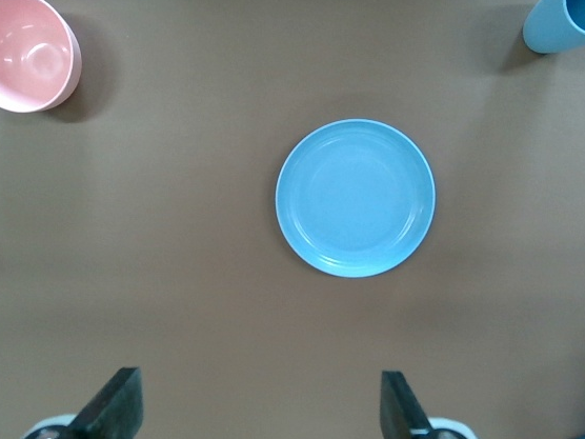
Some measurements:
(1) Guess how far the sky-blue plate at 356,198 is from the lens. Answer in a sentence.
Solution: As far as I can tell, the sky-blue plate at 356,198 is 0.532 meters from the camera.
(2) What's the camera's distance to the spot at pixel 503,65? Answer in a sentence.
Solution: The depth of the spot at pixel 503,65 is 0.503 meters.
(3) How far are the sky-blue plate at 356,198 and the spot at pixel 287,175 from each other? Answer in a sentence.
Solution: The estimated distance from the spot at pixel 287,175 to the sky-blue plate at 356,198 is 0.094 meters.
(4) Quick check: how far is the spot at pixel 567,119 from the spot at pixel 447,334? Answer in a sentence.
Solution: A straight line from the spot at pixel 567,119 to the spot at pixel 447,334 would be 0.313 meters long.
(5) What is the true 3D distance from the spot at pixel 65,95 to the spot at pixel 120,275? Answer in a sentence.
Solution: The distance of the spot at pixel 65,95 from the spot at pixel 120,275 is about 0.243 meters.
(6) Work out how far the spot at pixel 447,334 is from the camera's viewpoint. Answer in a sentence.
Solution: The scene depth at the spot at pixel 447,334 is 0.548 meters.
